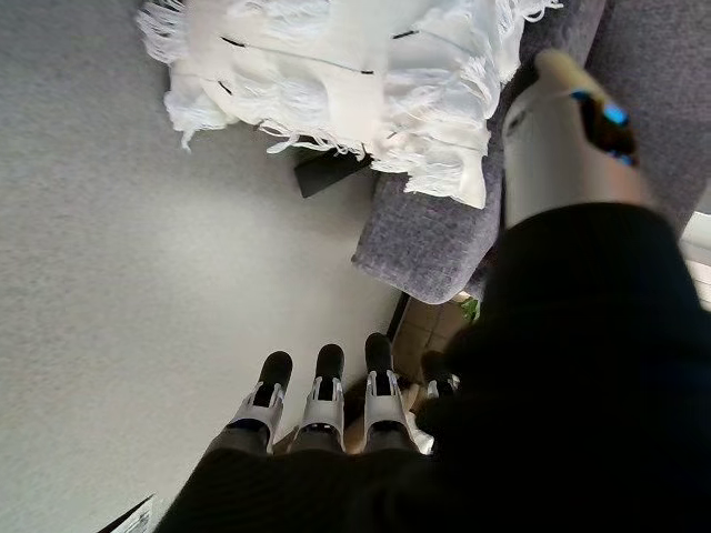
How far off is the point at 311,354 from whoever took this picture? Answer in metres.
0.86
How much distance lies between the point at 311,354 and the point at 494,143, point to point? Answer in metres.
0.66
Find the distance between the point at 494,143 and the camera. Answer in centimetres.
36
